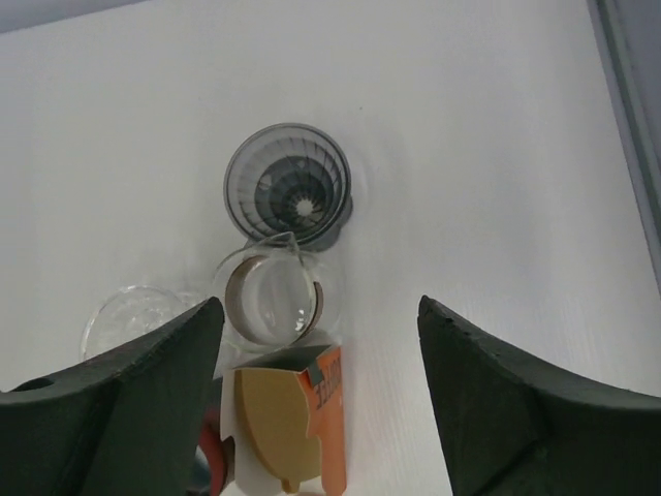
How far ahead, along the approach direction, is the orange-and-white cardboard box near (281, 405) from the gripper fingers? Answer: 1.6 cm
Figure out whether the orange-and-white cardboard box near (281, 405) lies left or right of the hand. Answer: left
Q: lateral offset of the filter near (287, 178) from the end effector's fingertips. Answer: left: 3.6 cm
